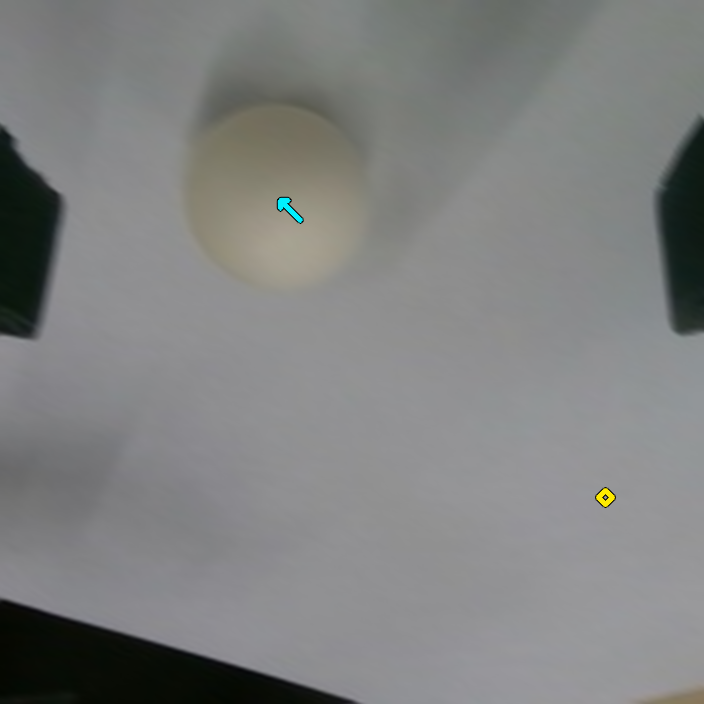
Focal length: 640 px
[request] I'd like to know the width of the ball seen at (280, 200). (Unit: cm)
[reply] Around 4.0 cm.
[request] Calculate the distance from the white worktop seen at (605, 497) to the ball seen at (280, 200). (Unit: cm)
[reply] Around 18.2 cm.
